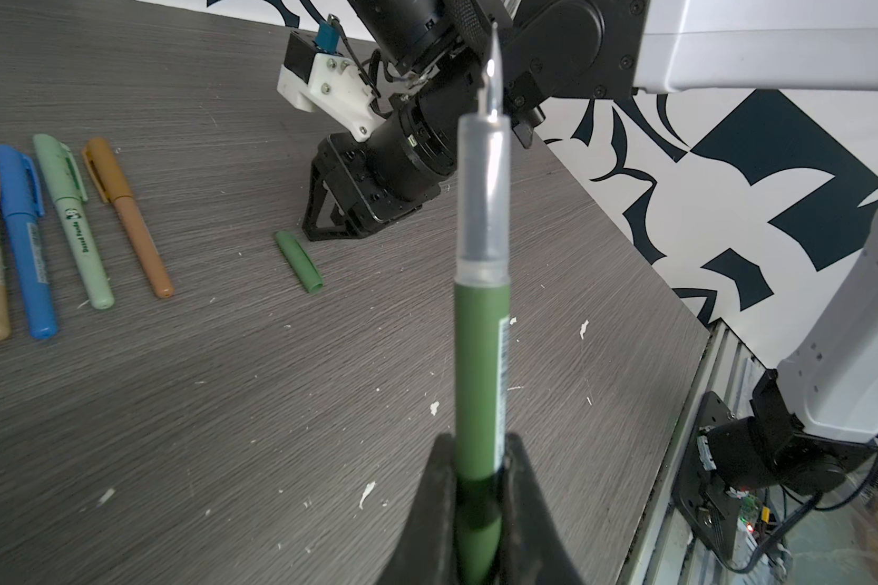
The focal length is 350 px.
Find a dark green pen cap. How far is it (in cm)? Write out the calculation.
Location: (299, 262)
Edge pixels: (281, 231), (318, 291)
Apparent span = sqrt((318 - 281)**2 + (291 - 231)**2) = 70 px
True span ~ 6.3 cm
Depth = focal length * true span / apparent span = 350 * 6.3 / 70 = 31.5 cm
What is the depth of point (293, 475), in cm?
22.4
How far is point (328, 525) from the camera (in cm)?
21.9
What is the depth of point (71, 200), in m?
0.238
